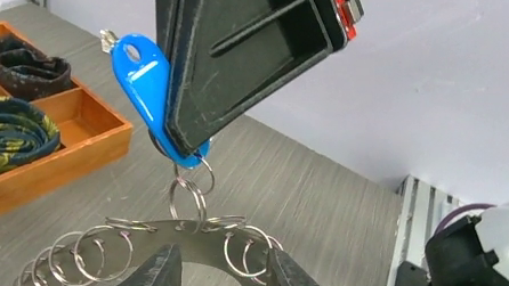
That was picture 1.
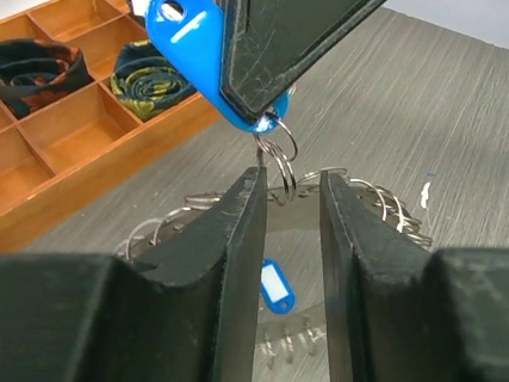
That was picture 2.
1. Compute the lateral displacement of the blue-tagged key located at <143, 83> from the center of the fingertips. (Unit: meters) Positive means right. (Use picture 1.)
-0.025
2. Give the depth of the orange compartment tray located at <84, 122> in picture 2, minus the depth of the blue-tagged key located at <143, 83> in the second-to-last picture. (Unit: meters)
0.340
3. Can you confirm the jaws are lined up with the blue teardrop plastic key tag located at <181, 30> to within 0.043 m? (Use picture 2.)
no
